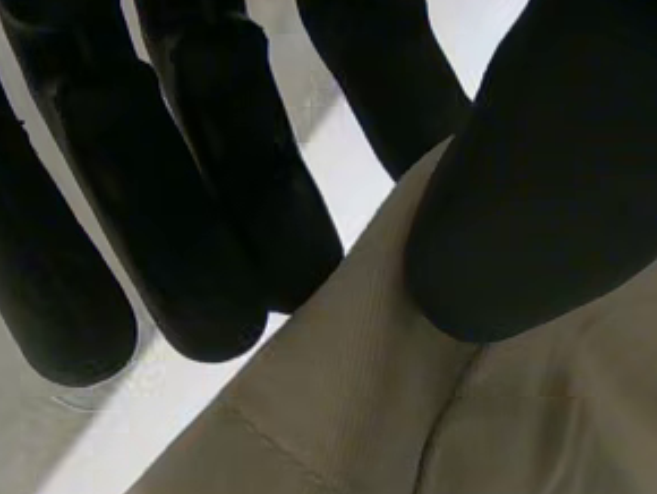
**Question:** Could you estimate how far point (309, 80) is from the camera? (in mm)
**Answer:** about 1008 mm

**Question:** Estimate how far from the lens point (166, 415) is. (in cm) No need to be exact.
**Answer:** about 75 cm

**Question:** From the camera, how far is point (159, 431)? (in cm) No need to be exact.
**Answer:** about 74 cm

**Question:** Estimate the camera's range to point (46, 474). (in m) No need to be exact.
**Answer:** about 0.80 m

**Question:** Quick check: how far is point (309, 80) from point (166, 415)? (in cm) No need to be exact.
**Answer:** about 43 cm

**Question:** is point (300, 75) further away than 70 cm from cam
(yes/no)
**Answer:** yes

